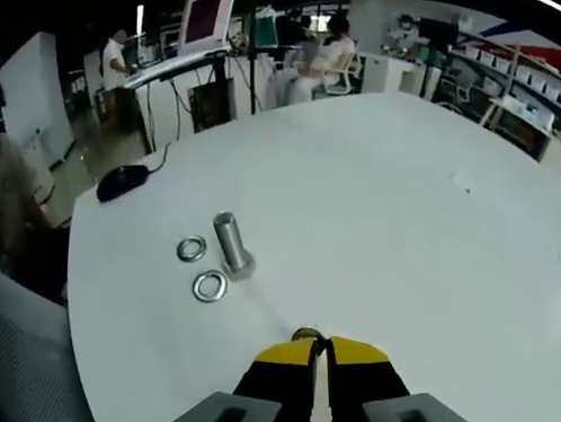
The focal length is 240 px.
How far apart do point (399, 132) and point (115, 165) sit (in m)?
2.646

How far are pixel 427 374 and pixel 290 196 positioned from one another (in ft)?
0.834

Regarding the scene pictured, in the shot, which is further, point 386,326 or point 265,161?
point 265,161

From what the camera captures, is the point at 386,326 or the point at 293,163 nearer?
the point at 386,326

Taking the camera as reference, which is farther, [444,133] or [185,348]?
[444,133]

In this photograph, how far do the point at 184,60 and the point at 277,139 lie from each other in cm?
29.6

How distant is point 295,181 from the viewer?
33.6 cm

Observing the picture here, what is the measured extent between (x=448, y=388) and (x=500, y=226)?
0.271 m

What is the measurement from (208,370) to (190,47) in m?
0.776

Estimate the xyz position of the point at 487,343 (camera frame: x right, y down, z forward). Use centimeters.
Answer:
(19.3, 12.4, 13.6)

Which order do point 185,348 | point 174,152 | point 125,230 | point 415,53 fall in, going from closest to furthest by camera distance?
point 185,348 → point 125,230 → point 174,152 → point 415,53

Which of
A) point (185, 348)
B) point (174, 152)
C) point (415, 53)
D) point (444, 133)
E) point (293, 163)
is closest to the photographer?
point (185, 348)

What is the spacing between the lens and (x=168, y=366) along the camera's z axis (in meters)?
0.155

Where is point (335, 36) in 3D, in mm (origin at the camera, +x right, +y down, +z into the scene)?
(423, -1610, 1720)

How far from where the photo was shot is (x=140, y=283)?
0.220 metres

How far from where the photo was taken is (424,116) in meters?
0.601

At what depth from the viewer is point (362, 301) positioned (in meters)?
0.193

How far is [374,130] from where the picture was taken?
48.2 cm

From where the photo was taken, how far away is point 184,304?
20.2 centimetres

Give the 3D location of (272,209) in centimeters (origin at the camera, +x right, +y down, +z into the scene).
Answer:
(-1.0, -0.2, 29.4)

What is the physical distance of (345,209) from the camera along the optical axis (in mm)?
286

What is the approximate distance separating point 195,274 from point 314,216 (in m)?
0.150

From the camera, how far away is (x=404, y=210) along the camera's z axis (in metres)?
0.281
